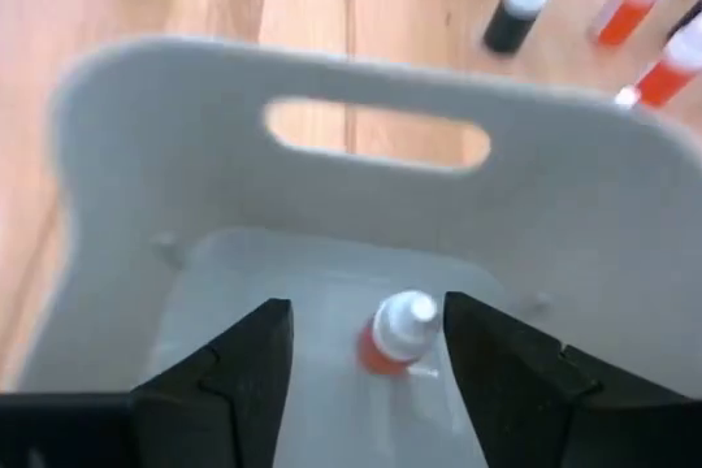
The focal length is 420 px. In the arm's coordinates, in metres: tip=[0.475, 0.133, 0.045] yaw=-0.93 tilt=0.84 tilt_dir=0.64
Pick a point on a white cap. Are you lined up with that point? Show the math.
White cap: at (395, 336)
Going straight down, the gripper lands at: (368, 314)
Offset right in the image ≈ 0.007 m
Offset up in the image ≈ -0.008 m
Image right, in the arm's axes = (cos(yaw), sin(yaw)) = (cos(-0.93), sin(-0.93)) = (0.598, -0.802)
Image up, in the arm's axes = (-sin(yaw), cos(yaw)) = (0.802, 0.598)
Move = offset right × image right + offset up × image up = 0.007 × (0.598, -0.802) + (-0.008) × (0.802, 0.598) = (-0.002, -0.010) m
Goal = tip + move = (0.475, 0.133) + (-0.002, -0.010) = (0.473, 0.123) m
Length of the move = √((-0.002)² + (-0.010)²) = 0.010 m
Lined up (within 0.02 m)? 0.010 < 0.02, so yes
